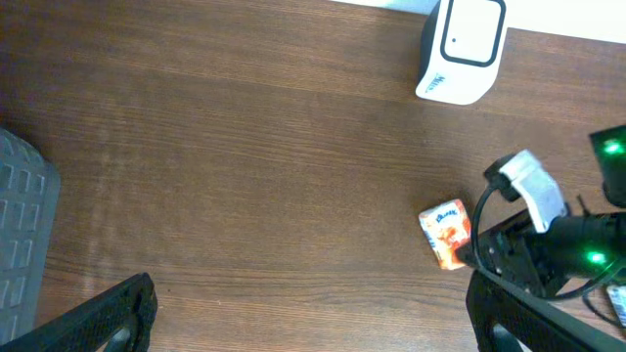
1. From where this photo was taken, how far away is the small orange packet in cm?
39.3
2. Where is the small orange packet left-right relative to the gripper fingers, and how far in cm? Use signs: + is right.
16.1
